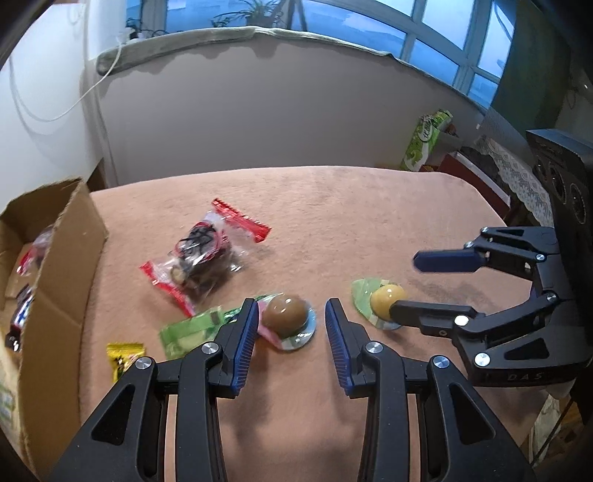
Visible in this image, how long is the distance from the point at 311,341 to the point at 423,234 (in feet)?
0.58

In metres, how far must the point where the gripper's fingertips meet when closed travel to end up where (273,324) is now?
0.02

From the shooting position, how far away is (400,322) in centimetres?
12.8

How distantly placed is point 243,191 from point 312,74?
519 mm

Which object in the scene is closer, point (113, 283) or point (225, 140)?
point (113, 283)

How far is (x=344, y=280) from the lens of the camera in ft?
0.57

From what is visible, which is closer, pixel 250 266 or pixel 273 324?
pixel 273 324

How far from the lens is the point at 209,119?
53.4 centimetres

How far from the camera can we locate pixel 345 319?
3.98 inches

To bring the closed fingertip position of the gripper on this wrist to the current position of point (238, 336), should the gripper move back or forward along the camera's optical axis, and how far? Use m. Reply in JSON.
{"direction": "back", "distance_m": 0.043}

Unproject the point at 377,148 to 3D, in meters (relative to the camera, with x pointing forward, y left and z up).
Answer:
(0.770, -0.322, 0.372)

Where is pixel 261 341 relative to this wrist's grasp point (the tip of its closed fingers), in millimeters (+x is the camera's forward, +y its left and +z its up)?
(5, 20, -25)

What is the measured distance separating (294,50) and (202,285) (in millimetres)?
619

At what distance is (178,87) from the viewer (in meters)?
0.43

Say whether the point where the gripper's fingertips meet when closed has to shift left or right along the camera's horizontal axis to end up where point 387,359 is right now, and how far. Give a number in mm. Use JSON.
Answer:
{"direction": "right", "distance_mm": 35}

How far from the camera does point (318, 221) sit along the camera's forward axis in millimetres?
210

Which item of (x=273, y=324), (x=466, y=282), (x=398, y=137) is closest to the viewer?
(x=273, y=324)

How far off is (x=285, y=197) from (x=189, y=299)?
13.7cm

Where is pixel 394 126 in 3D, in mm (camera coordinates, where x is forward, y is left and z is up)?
(702, -378, 444)

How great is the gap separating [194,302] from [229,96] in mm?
578

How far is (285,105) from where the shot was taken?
565 mm

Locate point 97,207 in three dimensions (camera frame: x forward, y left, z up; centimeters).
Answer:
(18.1, 21.6, 4.4)

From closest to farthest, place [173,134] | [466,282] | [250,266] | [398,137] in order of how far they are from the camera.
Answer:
1. [250,266]
2. [466,282]
3. [173,134]
4. [398,137]

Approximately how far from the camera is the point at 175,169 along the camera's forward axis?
0.62 metres

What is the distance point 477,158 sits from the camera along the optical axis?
741 mm

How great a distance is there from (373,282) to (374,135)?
0.73 metres

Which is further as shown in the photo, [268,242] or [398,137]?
[398,137]
